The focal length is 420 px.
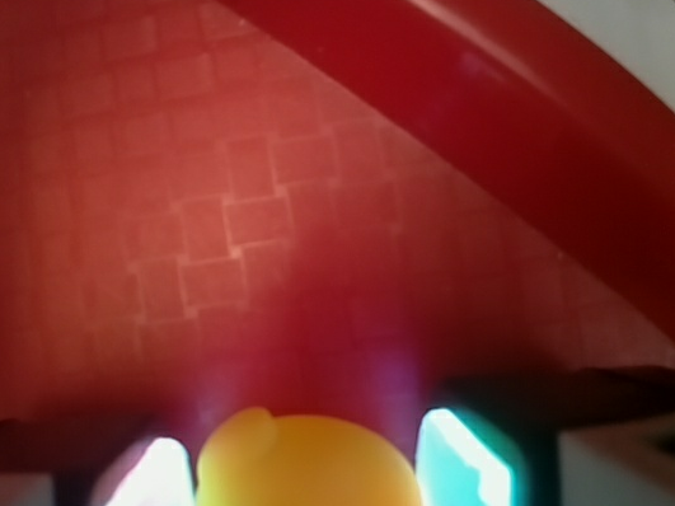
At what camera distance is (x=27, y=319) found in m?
0.074

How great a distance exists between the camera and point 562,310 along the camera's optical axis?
0.262 feet

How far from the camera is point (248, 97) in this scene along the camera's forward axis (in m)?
0.076

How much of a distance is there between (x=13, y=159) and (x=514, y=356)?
0.337 ft

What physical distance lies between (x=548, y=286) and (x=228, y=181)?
0.063 metres

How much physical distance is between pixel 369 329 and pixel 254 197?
0.106ft

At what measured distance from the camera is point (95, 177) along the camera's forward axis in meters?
0.075

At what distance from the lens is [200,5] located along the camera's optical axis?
0.248 ft

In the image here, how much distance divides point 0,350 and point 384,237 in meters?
0.078

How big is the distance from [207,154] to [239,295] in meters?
0.027

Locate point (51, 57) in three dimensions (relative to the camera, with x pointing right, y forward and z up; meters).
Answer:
(-0.054, 0.074, 0.038)

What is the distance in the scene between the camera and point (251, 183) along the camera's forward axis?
0.077 metres

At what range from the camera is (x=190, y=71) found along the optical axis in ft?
0.248

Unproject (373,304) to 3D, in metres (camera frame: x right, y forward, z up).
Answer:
(0.007, 0.078, -0.010)

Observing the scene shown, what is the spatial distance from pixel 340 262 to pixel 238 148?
0.092 ft

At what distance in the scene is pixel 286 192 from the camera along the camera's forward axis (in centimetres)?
7.7

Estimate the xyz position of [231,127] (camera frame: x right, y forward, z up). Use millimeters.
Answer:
(-19, 76, 23)

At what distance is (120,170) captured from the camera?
7.5 cm
